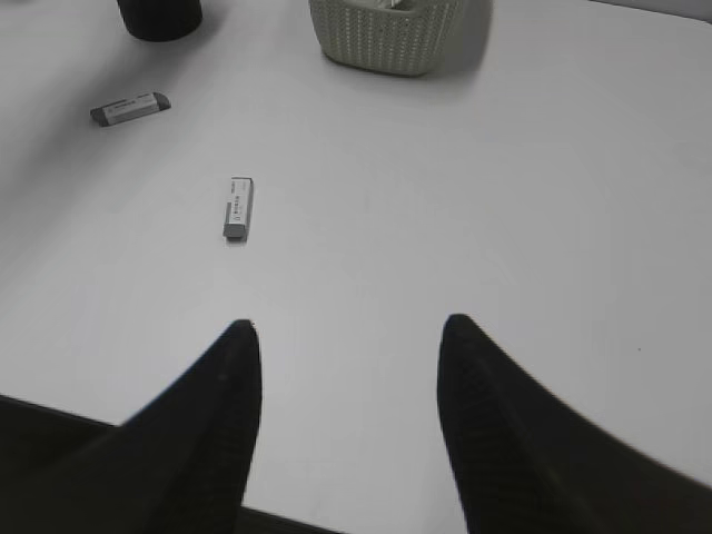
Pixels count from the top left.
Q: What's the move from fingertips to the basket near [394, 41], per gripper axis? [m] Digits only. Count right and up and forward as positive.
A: 0.044, 0.038, 0.412
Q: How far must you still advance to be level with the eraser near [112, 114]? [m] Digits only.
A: 0.372
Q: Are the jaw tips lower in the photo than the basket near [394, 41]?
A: yes
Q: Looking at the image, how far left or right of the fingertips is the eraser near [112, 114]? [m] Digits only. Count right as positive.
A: -0.194
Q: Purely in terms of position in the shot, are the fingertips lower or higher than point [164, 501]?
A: higher
